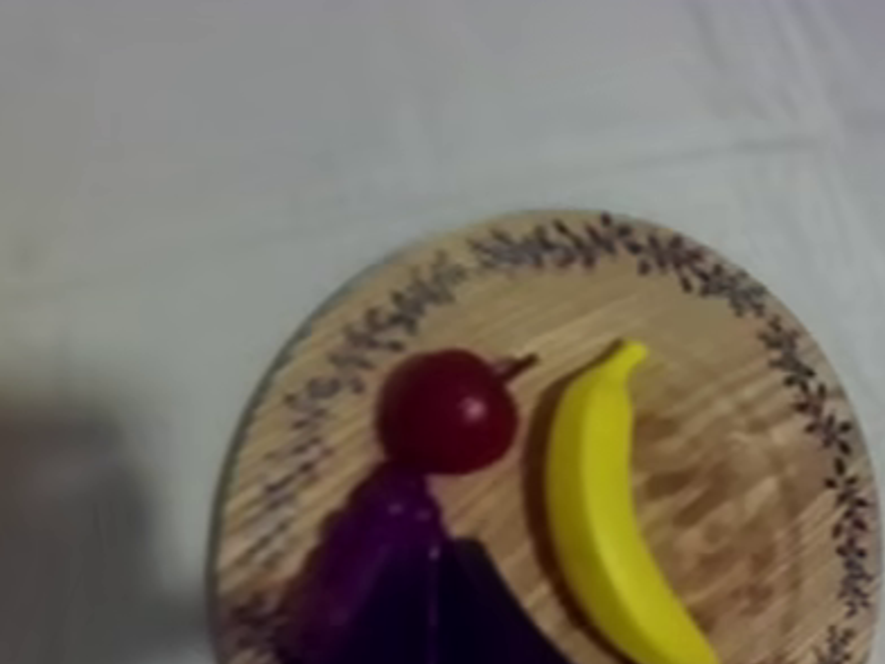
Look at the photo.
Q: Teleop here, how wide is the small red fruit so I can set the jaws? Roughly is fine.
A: I'd estimate 2 inches.
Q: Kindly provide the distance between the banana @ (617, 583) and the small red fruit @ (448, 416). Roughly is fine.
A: 4 inches or so.
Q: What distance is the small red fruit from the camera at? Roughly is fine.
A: The small red fruit sits about 14 inches away.
